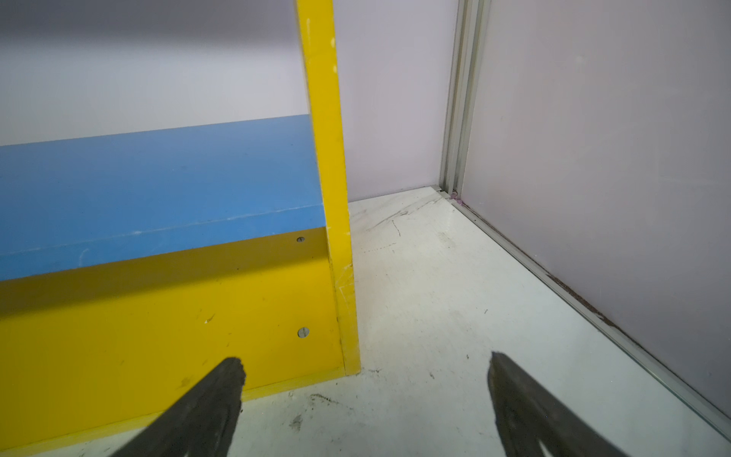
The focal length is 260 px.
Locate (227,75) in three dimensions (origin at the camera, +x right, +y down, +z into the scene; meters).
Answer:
(-0.170, -0.173, 0.325)

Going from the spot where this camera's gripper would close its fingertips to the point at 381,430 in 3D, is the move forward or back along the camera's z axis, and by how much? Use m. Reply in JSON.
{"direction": "forward", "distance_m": 0.078}

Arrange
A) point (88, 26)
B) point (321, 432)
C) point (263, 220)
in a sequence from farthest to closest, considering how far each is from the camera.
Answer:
point (88, 26), point (321, 432), point (263, 220)

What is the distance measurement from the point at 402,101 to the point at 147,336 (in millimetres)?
417

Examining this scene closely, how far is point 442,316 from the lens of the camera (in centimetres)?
24.3

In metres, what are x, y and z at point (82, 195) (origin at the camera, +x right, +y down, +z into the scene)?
(-0.157, -0.014, 0.144)

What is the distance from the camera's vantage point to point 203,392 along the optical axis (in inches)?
2.95

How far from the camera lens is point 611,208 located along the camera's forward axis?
0.817ft

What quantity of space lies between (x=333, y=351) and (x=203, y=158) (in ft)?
0.556

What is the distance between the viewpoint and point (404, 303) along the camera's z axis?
25.5cm

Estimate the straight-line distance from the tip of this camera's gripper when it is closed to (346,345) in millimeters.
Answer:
95

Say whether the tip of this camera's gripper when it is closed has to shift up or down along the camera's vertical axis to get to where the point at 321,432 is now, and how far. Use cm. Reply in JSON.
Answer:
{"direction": "down", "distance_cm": 8.3}

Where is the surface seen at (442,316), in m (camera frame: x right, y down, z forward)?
(0.077, 0.084, 0.243)

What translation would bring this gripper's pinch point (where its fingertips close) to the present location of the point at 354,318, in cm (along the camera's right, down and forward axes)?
(-0.3, 1.0, 7.6)

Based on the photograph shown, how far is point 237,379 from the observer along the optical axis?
9.2cm

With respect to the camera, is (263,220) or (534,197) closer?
(263,220)

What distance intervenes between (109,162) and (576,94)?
429 mm

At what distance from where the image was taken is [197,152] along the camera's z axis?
200 millimetres

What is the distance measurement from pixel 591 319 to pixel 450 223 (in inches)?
7.08

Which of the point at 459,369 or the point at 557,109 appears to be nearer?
the point at 459,369

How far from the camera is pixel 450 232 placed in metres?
0.355

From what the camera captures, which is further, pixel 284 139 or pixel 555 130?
pixel 555 130

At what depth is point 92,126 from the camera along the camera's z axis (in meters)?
0.310

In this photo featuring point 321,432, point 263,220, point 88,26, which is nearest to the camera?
point 263,220

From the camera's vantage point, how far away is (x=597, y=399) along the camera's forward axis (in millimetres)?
184

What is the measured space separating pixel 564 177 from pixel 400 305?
232 millimetres

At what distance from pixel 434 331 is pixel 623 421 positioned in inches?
5.09
